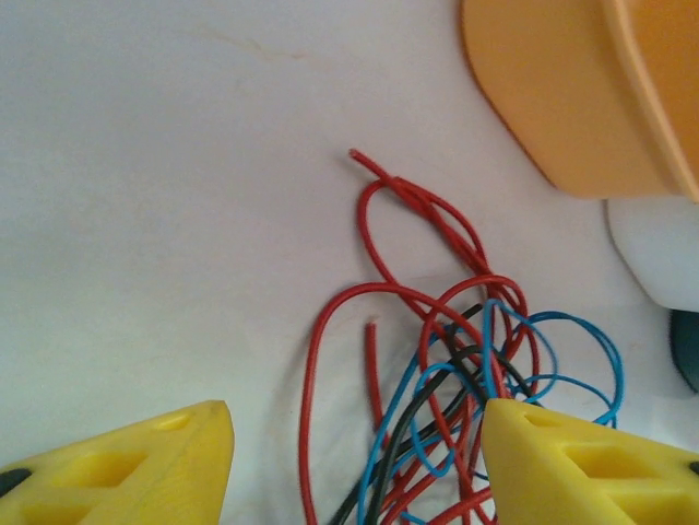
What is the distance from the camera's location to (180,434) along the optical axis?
0.075 metres

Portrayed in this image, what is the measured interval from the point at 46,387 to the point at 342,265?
3.40 inches

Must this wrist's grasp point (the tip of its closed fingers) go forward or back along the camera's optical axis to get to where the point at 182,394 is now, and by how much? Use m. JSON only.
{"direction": "forward", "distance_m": 0.018}

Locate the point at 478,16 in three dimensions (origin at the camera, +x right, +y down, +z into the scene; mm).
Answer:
(52, -99, 173)

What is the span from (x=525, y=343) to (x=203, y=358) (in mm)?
163

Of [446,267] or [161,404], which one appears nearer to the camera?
[161,404]

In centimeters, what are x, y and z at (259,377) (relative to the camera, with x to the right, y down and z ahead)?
(-2.6, 3.4, 12.5)

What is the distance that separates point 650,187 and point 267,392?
186mm

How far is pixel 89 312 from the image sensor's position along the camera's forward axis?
9.9cm

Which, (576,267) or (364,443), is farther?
(576,267)

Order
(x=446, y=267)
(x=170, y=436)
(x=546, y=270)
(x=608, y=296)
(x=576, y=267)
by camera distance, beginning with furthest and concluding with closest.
(x=608, y=296), (x=576, y=267), (x=546, y=270), (x=446, y=267), (x=170, y=436)

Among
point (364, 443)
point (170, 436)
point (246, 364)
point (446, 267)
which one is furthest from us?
point (446, 267)

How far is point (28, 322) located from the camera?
0.092 metres

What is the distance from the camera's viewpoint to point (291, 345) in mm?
132

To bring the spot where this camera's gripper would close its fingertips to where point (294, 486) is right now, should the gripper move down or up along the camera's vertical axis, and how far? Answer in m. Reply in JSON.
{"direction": "down", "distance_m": 0.034}

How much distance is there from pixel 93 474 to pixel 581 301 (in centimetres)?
25.9

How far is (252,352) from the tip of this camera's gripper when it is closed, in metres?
0.043

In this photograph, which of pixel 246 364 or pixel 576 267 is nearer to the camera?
pixel 246 364

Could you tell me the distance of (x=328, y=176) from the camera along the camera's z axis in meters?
0.142

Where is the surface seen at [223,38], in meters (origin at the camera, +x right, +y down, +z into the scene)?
(-0.036, -0.063, 0.120)

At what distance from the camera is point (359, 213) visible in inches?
5.82

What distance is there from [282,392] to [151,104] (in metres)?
0.087

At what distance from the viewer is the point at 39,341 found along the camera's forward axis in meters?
0.093

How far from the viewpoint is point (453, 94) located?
0.602 ft

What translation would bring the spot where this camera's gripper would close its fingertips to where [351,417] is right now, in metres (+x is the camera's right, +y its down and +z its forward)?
(-0.001, 0.018, 0.052)

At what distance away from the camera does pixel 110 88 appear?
0.336 ft

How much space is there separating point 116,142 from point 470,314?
0.144m
